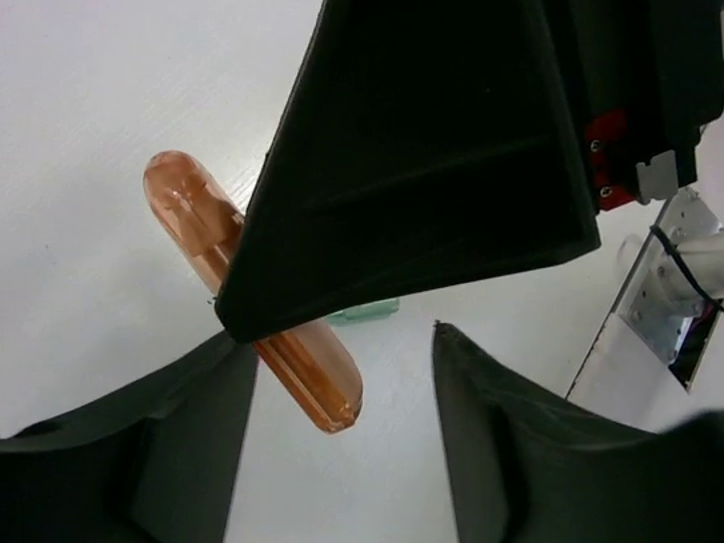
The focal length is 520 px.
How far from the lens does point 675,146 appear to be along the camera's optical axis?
0.286ft

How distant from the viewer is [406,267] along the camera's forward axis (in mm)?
112

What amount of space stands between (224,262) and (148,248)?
0.259 meters

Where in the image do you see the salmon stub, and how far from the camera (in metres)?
[314,372], 0.135 metres

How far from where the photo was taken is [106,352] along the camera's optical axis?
1.097 ft

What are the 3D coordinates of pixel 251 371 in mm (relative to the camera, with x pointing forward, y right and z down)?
(144, -30, 27)

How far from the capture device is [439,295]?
0.444 meters

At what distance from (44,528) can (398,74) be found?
0.084 m

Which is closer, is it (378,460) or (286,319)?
(286,319)

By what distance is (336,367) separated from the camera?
5.53 inches

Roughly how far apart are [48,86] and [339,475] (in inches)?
13.26

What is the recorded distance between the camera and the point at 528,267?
0.335 feet

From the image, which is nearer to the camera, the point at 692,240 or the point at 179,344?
the point at 179,344

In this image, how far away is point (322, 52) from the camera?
0.090 metres

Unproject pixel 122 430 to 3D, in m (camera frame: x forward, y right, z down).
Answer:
(0.074, -0.034, 0.023)

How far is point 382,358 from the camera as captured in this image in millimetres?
412

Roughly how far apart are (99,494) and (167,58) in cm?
38.3

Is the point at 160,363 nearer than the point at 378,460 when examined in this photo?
Yes
